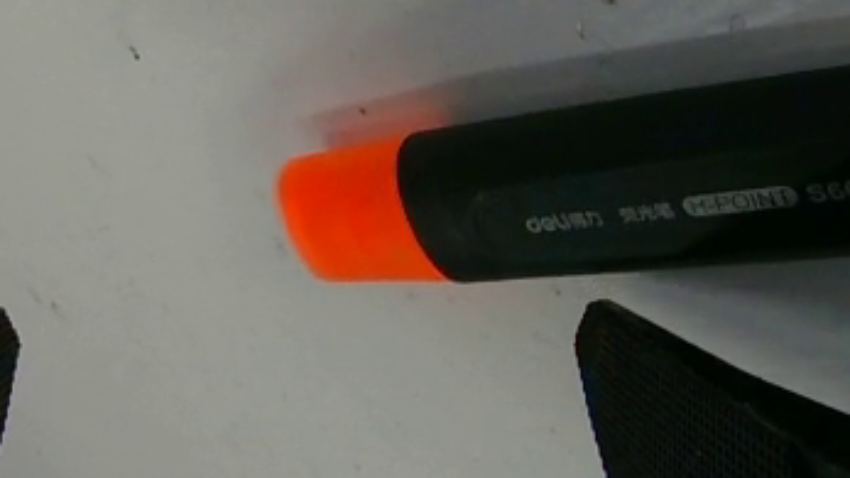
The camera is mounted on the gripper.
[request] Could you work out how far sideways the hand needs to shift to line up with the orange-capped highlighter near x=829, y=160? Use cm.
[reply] right 6.2 centimetres
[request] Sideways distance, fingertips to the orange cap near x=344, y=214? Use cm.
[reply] right 0.8 centimetres
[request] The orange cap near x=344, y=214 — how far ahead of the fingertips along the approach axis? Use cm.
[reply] 2.0 centimetres
